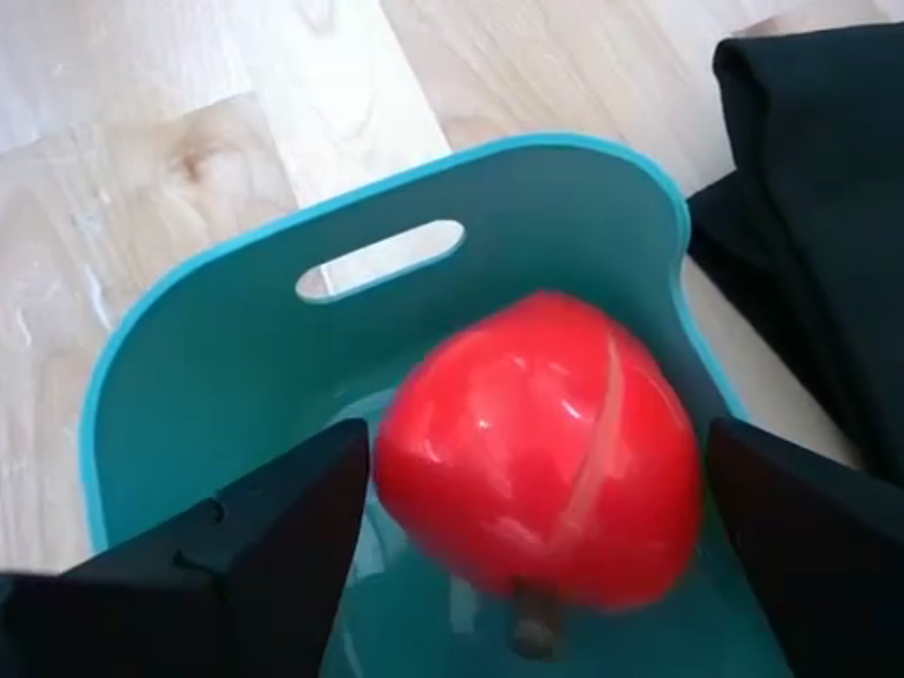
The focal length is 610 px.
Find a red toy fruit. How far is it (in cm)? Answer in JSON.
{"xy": [541, 483], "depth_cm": 9.2}
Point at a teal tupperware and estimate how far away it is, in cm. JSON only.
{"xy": [240, 366], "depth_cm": 11.6}
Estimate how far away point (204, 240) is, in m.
0.168
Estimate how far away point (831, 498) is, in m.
0.075
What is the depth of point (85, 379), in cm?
15.7
